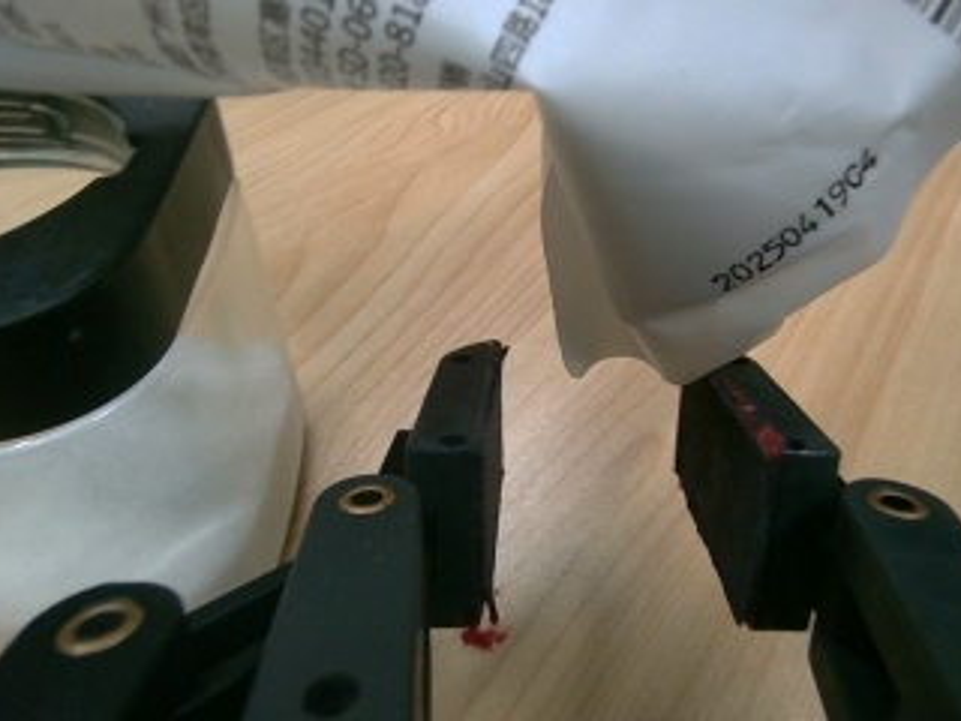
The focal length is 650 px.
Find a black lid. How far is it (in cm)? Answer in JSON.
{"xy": [34, 319], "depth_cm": 6.4}
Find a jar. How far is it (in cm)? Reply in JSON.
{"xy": [97, 419], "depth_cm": 7.9}
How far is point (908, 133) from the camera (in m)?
0.060
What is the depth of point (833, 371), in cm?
18.2
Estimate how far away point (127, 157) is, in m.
0.091
